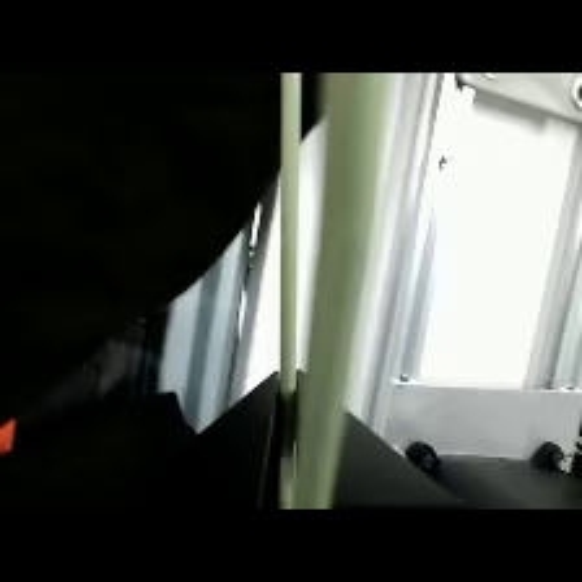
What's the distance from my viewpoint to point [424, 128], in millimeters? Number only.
325
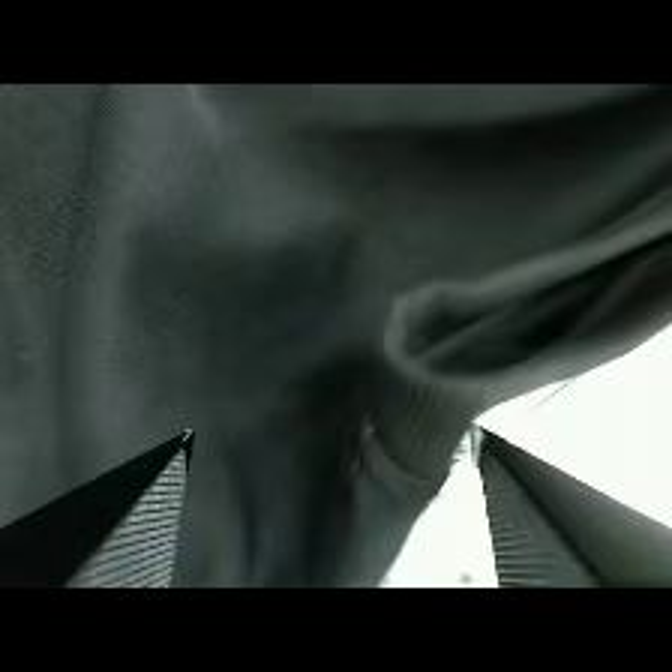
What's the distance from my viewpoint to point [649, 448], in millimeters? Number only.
380
